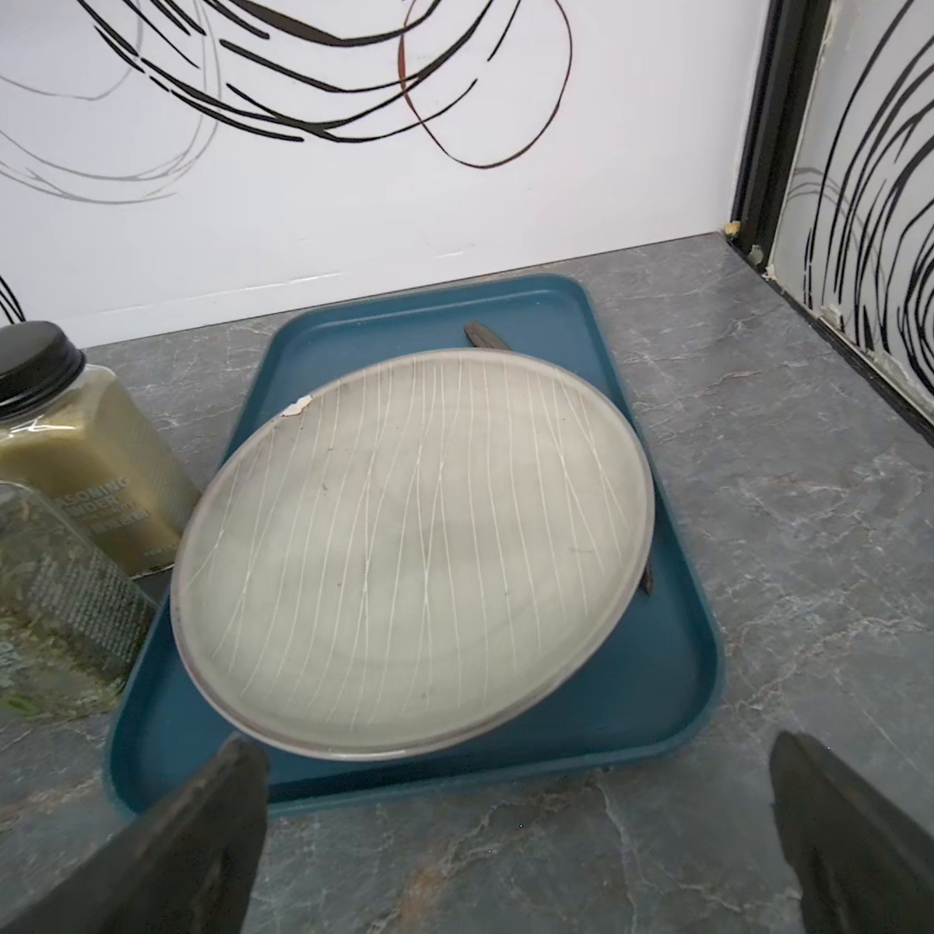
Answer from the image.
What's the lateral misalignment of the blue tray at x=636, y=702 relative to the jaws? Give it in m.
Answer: About 0.040 m right.
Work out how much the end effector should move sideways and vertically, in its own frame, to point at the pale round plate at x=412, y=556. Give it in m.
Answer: Move 0.049 m left and 0.047 m down.
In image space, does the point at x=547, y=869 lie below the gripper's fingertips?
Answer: Yes.
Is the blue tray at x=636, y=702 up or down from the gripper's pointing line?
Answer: Go down.
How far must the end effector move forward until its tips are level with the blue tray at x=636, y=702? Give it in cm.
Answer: 6.9 cm from the fingertips.
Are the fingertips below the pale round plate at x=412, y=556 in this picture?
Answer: Yes.
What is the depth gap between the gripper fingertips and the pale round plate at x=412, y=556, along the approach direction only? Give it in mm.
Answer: I'd say 124 mm.
